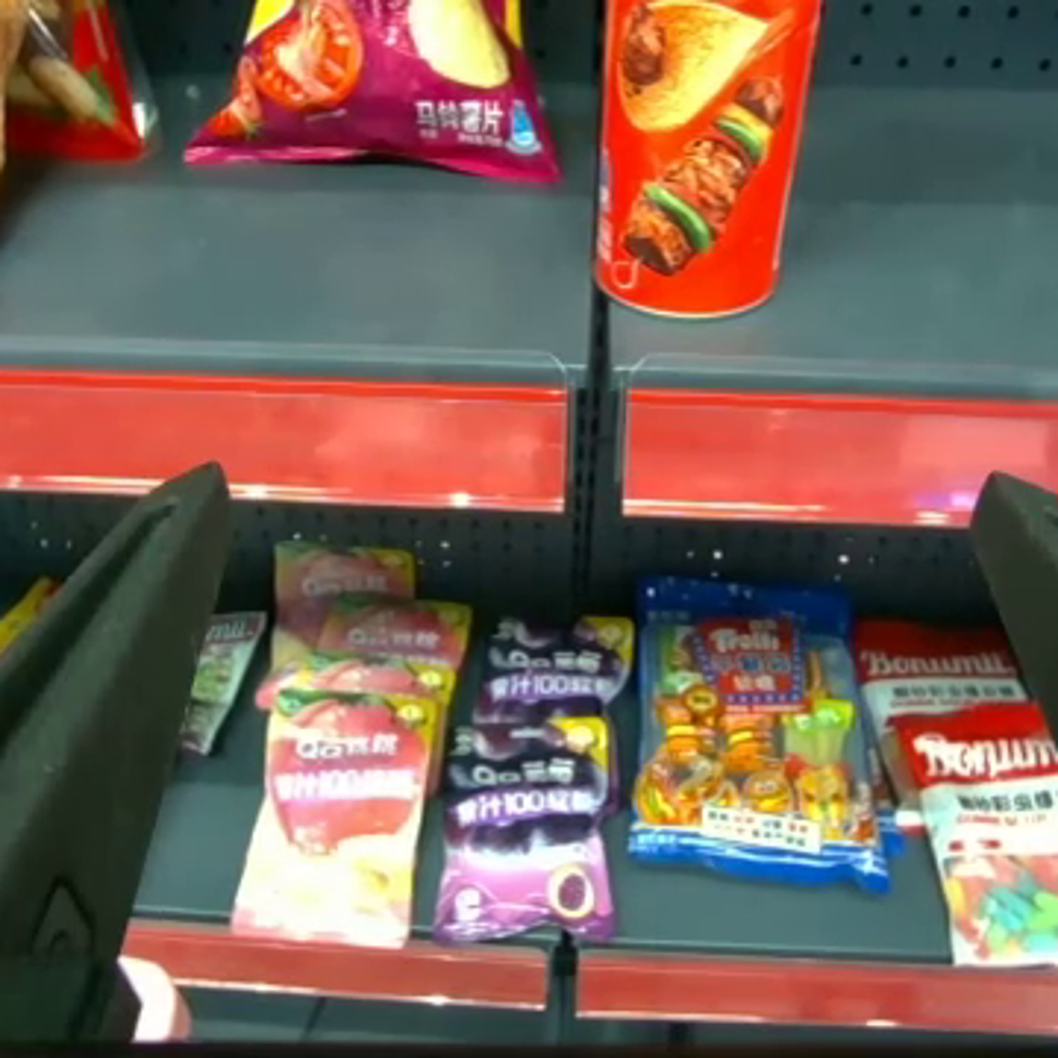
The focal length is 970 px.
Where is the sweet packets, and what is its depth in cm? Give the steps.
Location: (545, 774)
Opposite edges: (448, 773), (617, 786)
Apparent span = sqrt((617 - 448)^2 + (786 - 773)^2) = 169 px
Physical span: about 11.4 cm
Distance from the camera = focal length * physical span / apparent span = 970 * 11.4 / 169 = 65.4 cm
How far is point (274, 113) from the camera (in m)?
0.421
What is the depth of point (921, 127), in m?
0.479
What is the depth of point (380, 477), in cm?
31.1
